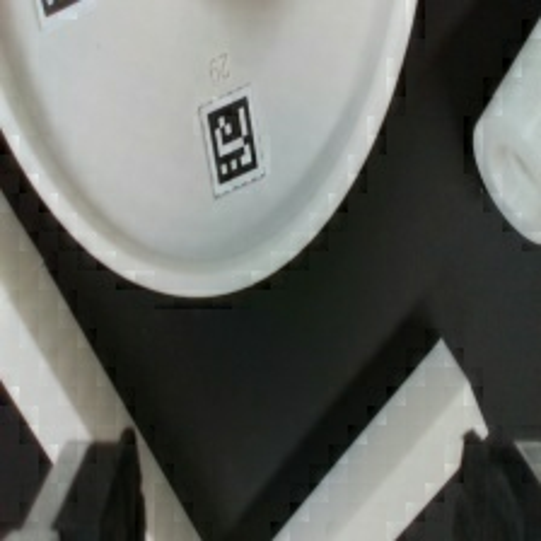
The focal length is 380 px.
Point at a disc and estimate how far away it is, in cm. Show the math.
Location: (192, 148)
Opposite edges: (13, 148), (368, 148)
Size in the image = 368 - 13 = 355 px
Physical size ≈ 16.3 cm
Depth = focal length × physical size / size in the image = 380 × 16.3 / 355 = 17.4 cm
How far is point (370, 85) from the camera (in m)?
0.182
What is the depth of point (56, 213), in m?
0.177
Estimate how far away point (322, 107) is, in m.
0.183
